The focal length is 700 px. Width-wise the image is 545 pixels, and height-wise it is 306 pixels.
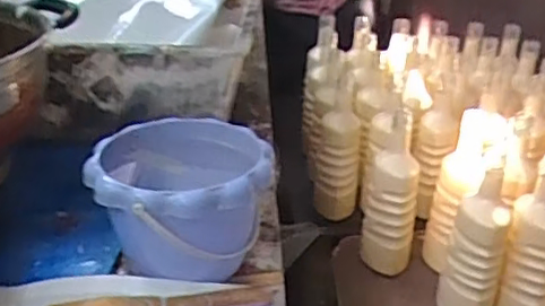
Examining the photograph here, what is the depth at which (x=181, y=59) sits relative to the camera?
30.02 inches

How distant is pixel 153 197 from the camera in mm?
532

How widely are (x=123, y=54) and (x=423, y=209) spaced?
67.0 centimetres

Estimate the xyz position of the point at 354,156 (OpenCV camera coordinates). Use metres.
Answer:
(0.152, 0.006, 1.295)

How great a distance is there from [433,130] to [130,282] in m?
0.795

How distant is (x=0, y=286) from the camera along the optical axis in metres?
0.585

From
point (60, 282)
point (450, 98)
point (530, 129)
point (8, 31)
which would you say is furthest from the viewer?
point (450, 98)

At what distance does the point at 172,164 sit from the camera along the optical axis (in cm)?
65.0

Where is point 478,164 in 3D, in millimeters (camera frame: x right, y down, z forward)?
(327, 18, 1112)

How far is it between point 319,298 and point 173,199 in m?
0.802

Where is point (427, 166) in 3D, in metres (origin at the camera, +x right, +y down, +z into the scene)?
(0.272, 0.024, 1.226)

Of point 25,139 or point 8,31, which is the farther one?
point 25,139

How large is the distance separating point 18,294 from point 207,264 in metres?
0.155

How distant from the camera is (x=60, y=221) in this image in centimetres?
69.0

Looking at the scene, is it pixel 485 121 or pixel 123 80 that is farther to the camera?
pixel 485 121

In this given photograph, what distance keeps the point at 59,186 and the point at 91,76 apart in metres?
0.130

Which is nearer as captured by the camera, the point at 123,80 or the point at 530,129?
the point at 123,80

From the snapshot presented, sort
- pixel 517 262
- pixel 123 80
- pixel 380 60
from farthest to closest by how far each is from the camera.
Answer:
pixel 380 60
pixel 517 262
pixel 123 80

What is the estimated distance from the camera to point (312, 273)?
4.177 ft

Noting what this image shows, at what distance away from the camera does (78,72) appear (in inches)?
31.06

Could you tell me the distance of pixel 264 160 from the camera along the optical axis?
58.4cm

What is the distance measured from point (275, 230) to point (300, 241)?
0.282 metres

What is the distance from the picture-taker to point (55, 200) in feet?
2.405
